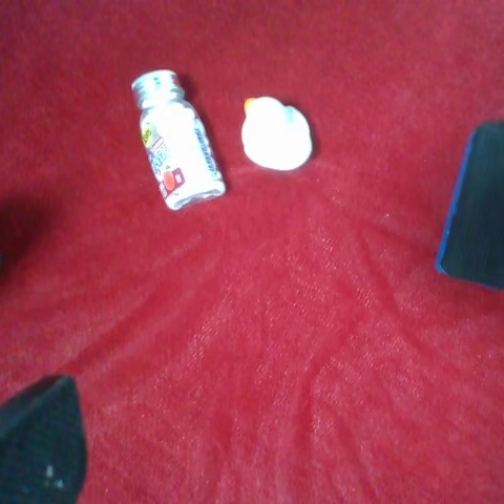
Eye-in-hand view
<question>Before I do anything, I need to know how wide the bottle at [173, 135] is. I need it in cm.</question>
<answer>Something like 3.9 cm.</answer>
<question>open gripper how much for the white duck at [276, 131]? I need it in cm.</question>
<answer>Probably around 4.6 cm.</answer>
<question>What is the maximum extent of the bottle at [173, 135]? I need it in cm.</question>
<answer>That's around 8.8 cm.</answer>
